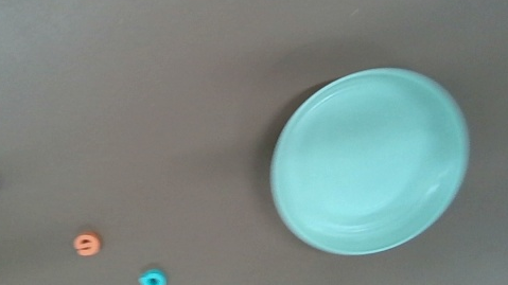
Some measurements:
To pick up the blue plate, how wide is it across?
202 mm
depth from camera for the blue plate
433 mm
